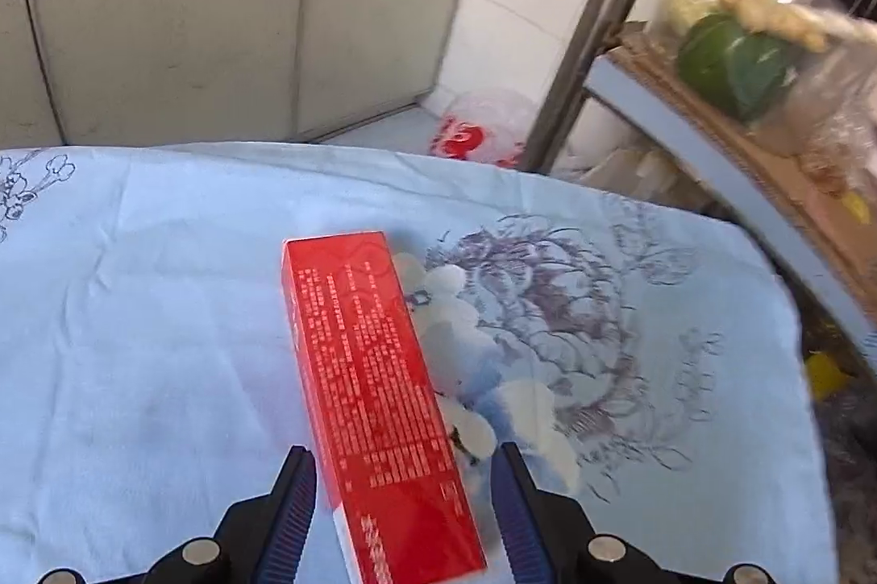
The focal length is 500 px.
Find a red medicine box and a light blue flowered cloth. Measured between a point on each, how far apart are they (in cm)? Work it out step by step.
Red medicine box: pixel (408, 533), depth ≈ 14.7 cm
Light blue flowered cloth: pixel (81, 377), depth ≈ 16.8 cm
Offset across the image ≈ 13.9 cm
Depth offset = 16.8 - 14.7 = 2.1 cm
Distance = √(offset across the image² + depth offset²) = √(13.9² + 2.1²) = 14.1 cm
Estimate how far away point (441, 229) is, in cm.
22.9
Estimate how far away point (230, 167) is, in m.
0.22
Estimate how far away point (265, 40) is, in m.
0.65
